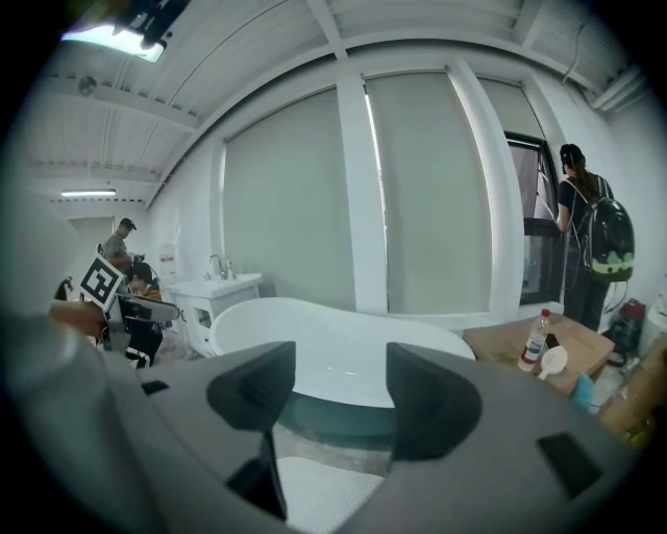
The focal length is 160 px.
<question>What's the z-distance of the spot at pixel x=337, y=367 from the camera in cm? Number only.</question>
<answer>95.9</answer>
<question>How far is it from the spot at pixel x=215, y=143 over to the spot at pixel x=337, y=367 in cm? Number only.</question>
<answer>284.3</answer>
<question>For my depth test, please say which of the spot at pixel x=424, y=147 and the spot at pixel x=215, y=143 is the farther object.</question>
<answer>spot at pixel x=215, y=143</answer>
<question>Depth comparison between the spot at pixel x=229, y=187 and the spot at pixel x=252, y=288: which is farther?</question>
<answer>spot at pixel x=229, y=187</answer>
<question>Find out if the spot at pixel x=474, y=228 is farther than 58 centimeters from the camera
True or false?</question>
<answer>True</answer>
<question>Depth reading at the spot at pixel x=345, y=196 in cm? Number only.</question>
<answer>114.0</answer>
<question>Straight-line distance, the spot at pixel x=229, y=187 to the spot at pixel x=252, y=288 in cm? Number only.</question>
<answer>132.8</answer>
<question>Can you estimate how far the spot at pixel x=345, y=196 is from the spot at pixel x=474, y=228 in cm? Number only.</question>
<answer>97.4</answer>
